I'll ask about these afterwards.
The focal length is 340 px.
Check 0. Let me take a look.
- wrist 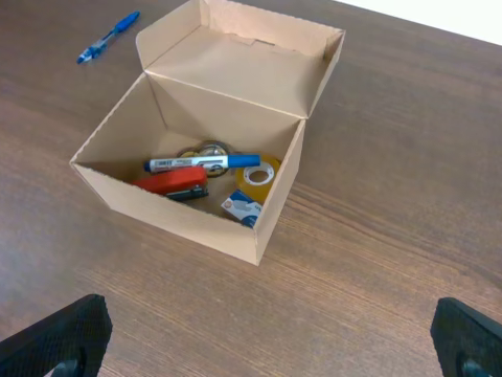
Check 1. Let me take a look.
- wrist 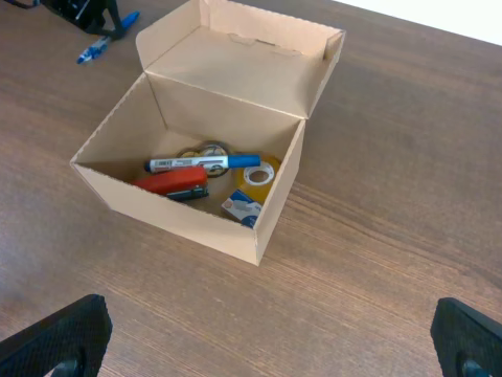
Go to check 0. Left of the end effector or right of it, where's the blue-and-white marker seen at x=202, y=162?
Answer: Left.
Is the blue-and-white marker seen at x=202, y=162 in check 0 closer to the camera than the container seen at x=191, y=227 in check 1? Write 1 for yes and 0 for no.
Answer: 0
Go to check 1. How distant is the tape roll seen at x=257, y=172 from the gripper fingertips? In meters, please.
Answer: About 0.327m.
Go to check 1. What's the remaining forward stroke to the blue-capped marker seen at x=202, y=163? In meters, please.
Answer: About 0.306m.
